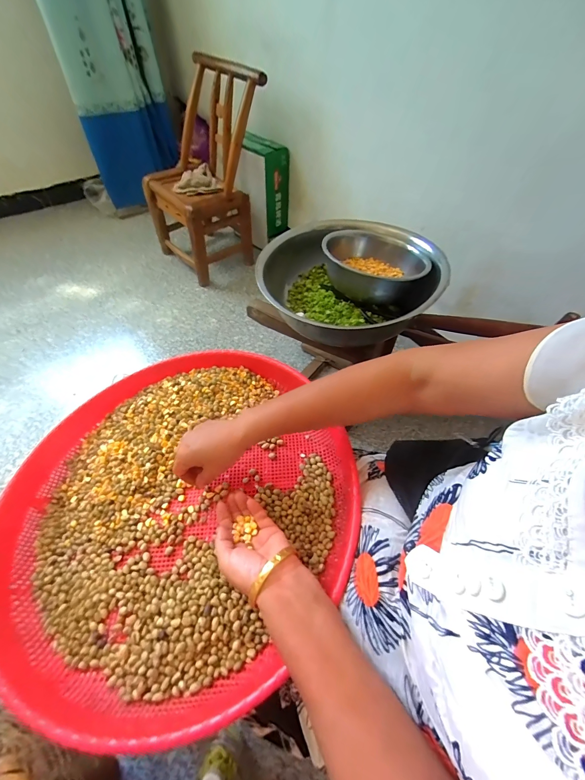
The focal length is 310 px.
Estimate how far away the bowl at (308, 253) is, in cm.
66.5
